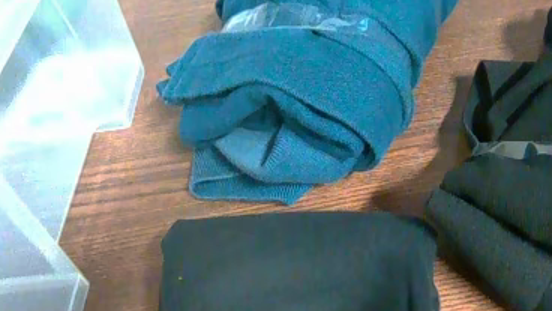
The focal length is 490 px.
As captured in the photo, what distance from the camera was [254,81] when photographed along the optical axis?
0.737 ft

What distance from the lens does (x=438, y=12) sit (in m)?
0.269

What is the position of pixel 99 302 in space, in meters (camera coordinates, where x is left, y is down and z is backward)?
(0.082, 0.070, -0.244)

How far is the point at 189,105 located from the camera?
0.830 ft

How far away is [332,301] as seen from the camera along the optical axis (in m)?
0.177

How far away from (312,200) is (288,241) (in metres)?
0.061

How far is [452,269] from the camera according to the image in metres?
0.213

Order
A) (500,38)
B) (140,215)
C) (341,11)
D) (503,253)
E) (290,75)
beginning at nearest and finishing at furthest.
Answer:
(503,253), (290,75), (341,11), (140,215), (500,38)

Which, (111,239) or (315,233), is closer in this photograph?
(315,233)

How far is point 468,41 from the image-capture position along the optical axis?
307mm

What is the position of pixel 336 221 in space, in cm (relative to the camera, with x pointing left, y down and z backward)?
(-2.6, 2.7, -19.9)

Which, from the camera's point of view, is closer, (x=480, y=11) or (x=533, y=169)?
(x=533, y=169)

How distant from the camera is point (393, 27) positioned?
241 mm

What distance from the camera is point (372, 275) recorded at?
18.2cm

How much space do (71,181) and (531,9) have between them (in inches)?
12.21

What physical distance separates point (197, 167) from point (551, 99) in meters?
0.186

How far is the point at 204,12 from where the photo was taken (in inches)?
15.07

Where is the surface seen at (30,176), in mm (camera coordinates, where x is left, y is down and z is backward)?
(116, 10, -251)

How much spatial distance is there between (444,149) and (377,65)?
6.5 cm

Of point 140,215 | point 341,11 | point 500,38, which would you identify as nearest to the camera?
point 341,11

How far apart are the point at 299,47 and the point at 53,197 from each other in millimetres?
151

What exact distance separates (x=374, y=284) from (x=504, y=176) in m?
0.067

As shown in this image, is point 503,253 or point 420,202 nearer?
point 503,253
